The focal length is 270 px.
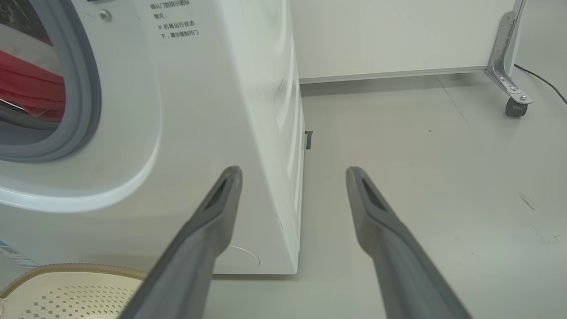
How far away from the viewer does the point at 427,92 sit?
0.834 meters

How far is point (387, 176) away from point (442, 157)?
14.3 cm

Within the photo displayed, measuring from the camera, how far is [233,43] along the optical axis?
0.642ft

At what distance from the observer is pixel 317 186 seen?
609mm

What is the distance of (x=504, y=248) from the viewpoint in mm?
437

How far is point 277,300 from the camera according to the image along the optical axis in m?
0.427

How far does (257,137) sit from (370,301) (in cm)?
32.7

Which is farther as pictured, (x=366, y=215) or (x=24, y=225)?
(x=24, y=225)

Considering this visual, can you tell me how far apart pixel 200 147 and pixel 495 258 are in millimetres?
494

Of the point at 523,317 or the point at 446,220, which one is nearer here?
the point at 523,317

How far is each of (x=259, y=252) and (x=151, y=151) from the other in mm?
209

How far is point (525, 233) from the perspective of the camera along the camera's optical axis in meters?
0.450

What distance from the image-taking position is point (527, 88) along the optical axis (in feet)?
2.558

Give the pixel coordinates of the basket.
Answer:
(44, 291)

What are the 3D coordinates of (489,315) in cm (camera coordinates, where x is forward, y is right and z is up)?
(36.6, 29.6, -22.4)

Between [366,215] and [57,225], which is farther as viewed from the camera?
[57,225]

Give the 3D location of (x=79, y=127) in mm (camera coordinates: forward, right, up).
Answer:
(265, -206, 32)

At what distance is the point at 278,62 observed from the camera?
1.270 feet
